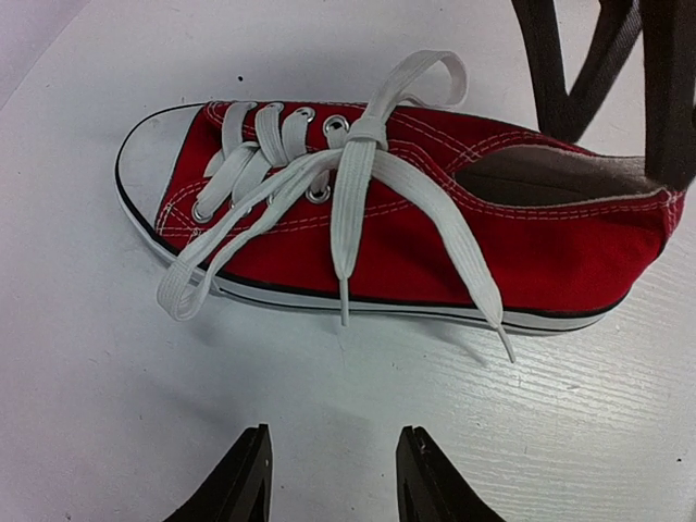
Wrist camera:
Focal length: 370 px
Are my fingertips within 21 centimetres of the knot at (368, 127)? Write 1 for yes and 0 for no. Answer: 1
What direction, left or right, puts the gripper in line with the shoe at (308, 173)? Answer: Left.
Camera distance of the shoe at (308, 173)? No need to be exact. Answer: 13 centimetres.
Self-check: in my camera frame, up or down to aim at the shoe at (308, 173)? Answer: Up.
